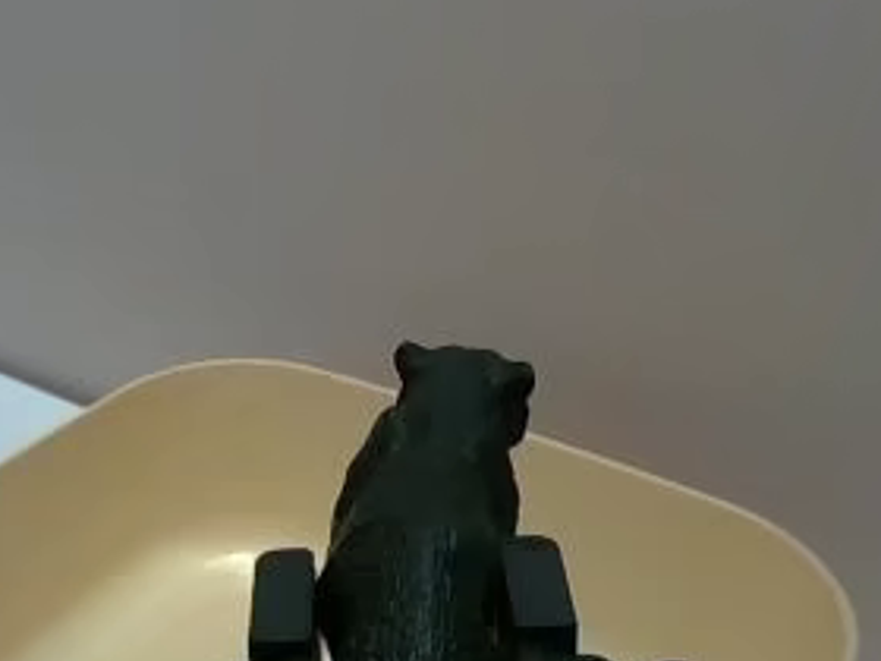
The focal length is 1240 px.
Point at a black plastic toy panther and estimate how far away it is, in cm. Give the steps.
Location: (426, 498)
Edge pixels: (318, 589), (504, 600)
Apparent span = √((504 − 318)² + (600 − 589)²) = 186 px
Real span ≈ 2.4 cm
Depth = focal length × real span / apparent span = 1240 × 2.4 / 186 = 16.0 cm
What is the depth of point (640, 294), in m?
0.379
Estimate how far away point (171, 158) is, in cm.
46.1
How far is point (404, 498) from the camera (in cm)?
16.9
